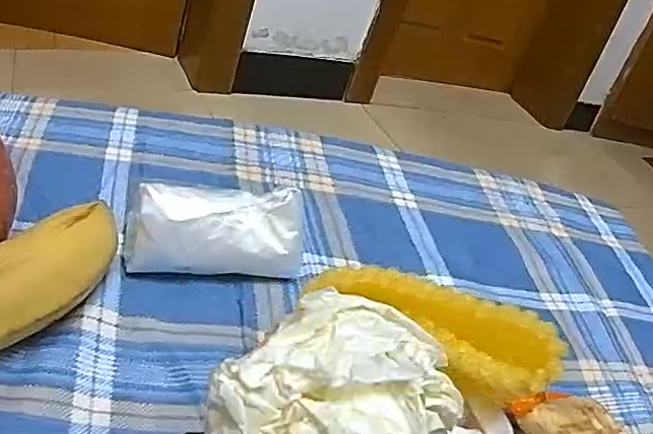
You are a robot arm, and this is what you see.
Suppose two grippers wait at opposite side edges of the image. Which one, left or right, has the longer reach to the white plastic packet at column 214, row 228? right
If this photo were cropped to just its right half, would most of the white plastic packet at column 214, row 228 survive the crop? no
